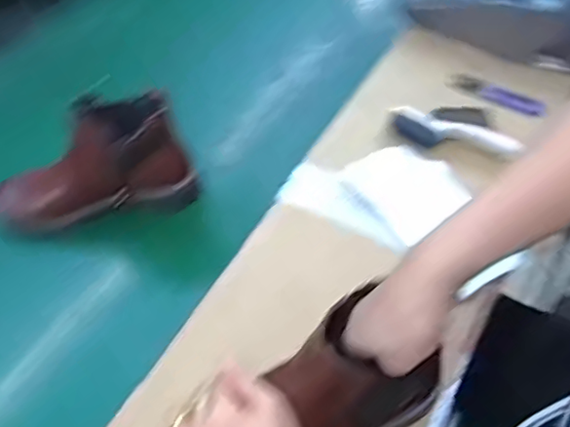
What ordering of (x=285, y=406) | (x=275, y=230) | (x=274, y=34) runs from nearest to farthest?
(x=285, y=406)
(x=275, y=230)
(x=274, y=34)

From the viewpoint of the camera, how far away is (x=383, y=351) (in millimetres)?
380

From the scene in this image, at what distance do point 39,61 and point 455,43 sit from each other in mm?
1028

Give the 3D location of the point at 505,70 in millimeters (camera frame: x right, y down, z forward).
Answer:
(306, -198, 801)

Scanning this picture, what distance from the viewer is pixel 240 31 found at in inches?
55.60

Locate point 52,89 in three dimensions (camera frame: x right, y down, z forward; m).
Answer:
(-0.577, -0.308, 1.429)

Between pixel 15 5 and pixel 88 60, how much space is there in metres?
0.197

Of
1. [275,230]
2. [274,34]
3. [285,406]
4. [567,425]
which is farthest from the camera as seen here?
[274,34]

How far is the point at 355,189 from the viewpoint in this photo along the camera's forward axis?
65.4 cm

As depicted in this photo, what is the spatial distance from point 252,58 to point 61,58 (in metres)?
0.470

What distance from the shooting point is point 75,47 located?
1.421m

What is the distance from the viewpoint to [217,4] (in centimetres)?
139.4

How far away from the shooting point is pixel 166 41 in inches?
56.78

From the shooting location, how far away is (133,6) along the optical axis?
1408 millimetres

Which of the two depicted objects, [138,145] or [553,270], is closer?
[138,145]

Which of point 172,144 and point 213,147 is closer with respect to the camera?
point 172,144

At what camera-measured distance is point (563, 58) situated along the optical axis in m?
0.749

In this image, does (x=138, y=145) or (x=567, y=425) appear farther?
(x=138, y=145)

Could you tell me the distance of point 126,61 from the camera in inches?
57.20

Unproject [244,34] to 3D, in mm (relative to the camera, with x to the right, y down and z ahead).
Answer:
(-100, -438, 1412)

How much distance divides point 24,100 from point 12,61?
3.69 inches

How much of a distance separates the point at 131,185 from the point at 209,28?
2.894 feet

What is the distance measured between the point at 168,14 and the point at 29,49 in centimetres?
34.0
